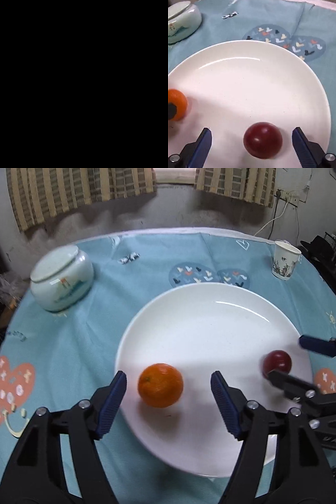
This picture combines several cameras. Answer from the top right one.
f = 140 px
(1) What is the true 3D distance from the dark red plum at pixel (262, 143) to the plate at pixel (245, 73) in inches? Leave out the unit.
Solution: 4.8
(2) Which one is closer to the lens, the plate at pixel (245, 73) or the dark red plum at pixel (262, 143), in this image?
Solution: dark red plum
(3) the dark red plum at pixel (262, 143) how wide
(Unit: inches) Leave out the unit.
Solution: 1.5
